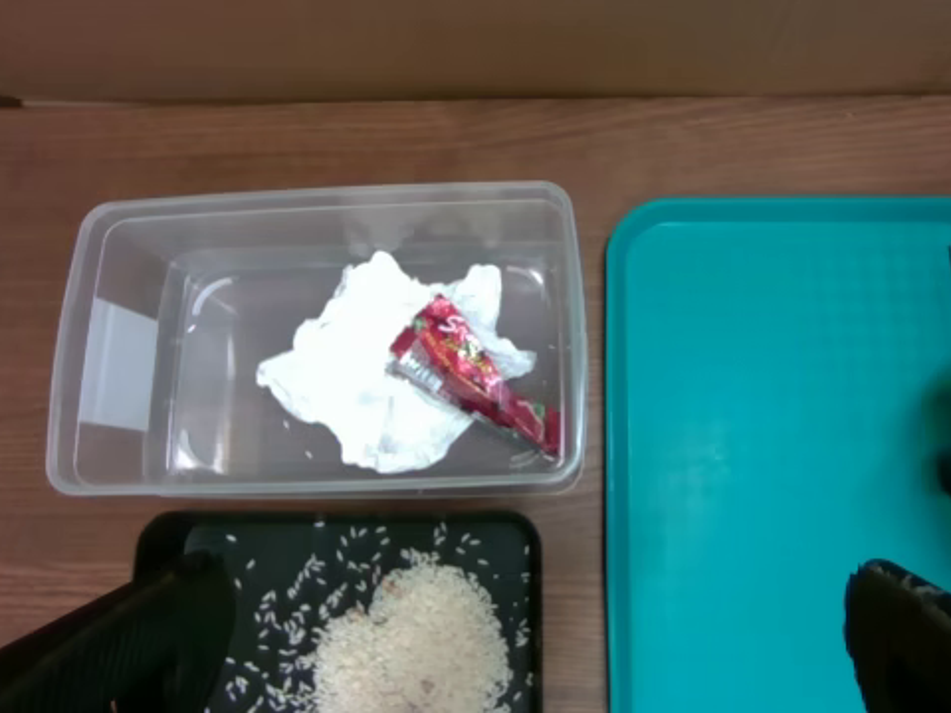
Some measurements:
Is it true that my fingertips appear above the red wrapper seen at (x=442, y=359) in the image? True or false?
False.
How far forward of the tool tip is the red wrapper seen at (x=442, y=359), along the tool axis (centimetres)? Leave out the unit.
31.3
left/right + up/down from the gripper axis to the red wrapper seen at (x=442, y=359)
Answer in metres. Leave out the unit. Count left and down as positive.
(0.067, 0.117)
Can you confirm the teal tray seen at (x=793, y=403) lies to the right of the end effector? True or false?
True.
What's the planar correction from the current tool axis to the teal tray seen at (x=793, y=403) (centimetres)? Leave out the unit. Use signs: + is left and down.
(-18.1, 16.2)
